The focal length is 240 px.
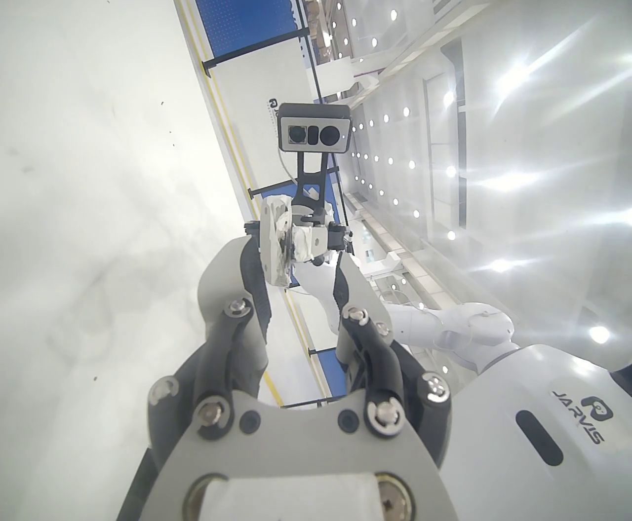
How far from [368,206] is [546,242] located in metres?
4.478

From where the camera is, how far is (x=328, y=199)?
10.249ft

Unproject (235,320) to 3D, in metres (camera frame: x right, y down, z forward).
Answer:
(-0.026, 0.022, 0.086)

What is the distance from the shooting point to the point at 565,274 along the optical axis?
3269 mm

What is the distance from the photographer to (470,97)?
384.1 centimetres

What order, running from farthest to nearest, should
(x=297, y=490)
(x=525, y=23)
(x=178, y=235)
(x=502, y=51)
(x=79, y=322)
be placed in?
(x=502, y=51) > (x=525, y=23) > (x=178, y=235) > (x=79, y=322) > (x=297, y=490)

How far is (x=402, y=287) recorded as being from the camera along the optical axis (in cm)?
624.6

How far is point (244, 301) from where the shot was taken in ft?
0.309

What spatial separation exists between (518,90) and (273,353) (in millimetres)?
4938

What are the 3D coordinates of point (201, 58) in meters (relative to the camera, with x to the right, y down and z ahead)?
(-1.107, -2.124, 2.357)

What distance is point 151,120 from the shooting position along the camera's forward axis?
323mm

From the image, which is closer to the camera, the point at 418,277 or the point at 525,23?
the point at 525,23

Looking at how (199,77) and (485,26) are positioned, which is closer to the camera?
(199,77)

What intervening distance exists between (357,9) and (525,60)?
4179mm

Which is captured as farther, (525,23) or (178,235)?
(525,23)

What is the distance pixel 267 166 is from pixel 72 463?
3.018m

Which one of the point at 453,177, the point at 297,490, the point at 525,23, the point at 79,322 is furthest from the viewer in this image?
the point at 453,177

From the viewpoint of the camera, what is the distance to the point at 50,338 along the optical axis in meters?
0.150

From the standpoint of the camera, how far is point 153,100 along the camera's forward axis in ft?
1.094

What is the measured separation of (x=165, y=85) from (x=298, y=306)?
363.2 cm

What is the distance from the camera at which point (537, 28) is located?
8.500 ft

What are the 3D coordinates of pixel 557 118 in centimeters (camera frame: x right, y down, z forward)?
(334.5, -189.3, 281.4)

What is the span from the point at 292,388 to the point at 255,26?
12.821ft
